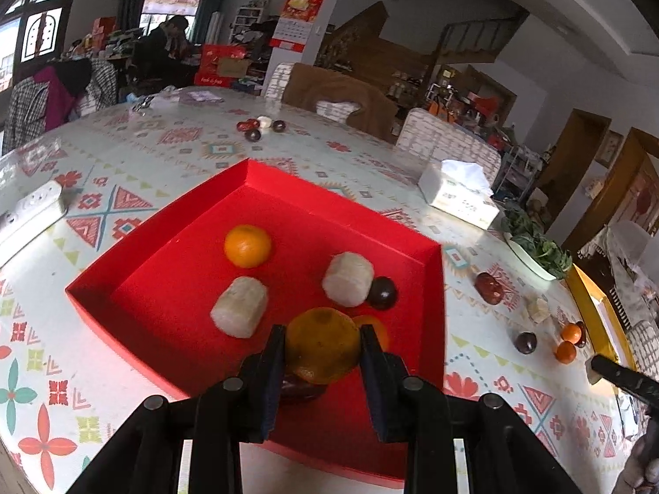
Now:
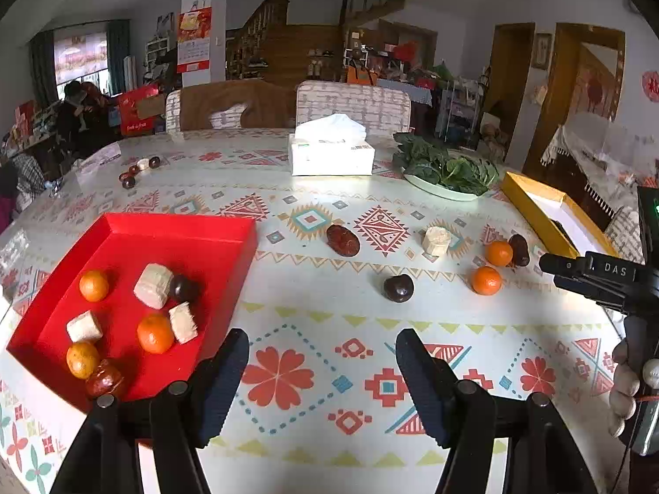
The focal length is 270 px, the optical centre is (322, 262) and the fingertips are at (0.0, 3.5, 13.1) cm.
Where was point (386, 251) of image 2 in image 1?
[509, 307]
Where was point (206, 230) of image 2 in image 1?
[380, 232]
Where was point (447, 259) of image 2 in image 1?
[541, 326]
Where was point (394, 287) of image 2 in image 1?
[526, 341]
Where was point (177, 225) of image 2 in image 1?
[344, 211]
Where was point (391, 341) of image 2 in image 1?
[521, 384]
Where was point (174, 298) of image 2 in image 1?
[371, 300]
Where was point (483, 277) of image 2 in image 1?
[568, 350]
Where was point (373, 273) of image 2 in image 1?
[506, 324]
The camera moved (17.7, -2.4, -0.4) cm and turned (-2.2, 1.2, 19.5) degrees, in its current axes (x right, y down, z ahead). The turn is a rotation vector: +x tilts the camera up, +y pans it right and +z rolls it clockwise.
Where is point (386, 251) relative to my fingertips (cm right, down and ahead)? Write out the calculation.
Same point in image 1: (509, 307)
Lens distortion: too large to triangulate
Estimated depth ≈ 30.8 cm
Right of the camera = (x − centre x) × depth ÷ focal length = (386 − 322) × 30.8 ÷ 270 = 7.3 cm
Down from the camera = (y − centre y) × depth ÷ focal length = (251 − 262) × 30.8 ÷ 270 = -1.3 cm
Offset = (right, down, depth) − fingertips = (7.3, -1.3, 30.8) − (0.0, 3.5, 13.1) = (7.3, -4.8, 17.7) cm
Would the fingertips close on that exact spot? no
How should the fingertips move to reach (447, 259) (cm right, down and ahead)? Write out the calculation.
Same point in image 1: (541, 326)
Lens distortion: too large to triangulate
Estimated depth ≈ 30.5 cm
Right of the camera ≈ 15.3 cm
Down from the camera ≈ -0.4 cm
Offset = (right, down, depth) − fingertips = (15.3, -0.4, 30.5) − (0.0, 3.5, 13.1) = (15.3, -3.9, 17.4) cm
Would the fingertips close on that exact spot? no
